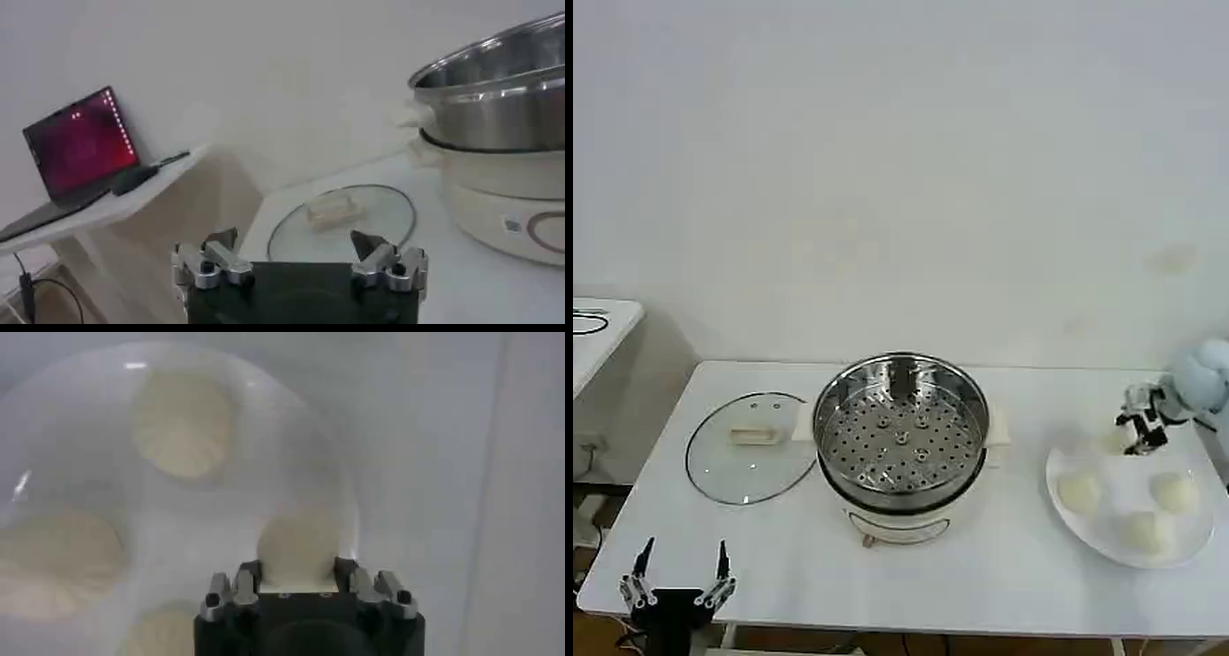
- what is distance of the white plate @ column 88, row 481 to the camera
Answer in centimeters.
- 22.4 centimeters
- what is distance of the spot at column 405, row 527 to the camera
Answer in centimeters.
- 31.8 centimeters
- what is distance of the spot at column 50, row 433 to the camera
Answer in centimeters.
- 20.8 centimeters
- what is distance of the spot at column 92, row 631 to the camera
Answer in centimeters.
- 23.2 centimeters
- what is distance of the spot at column 528, row 374 to the camera
Answer in centimeters.
- 34.9 centimeters
- what is distance of the spot at column 475, row 607 to the camera
Answer in centimeters.
- 35.2 centimeters
- Which is closest to the camera between the spot at column 474, row 403 and the spot at column 350, row 375?
- the spot at column 350, row 375
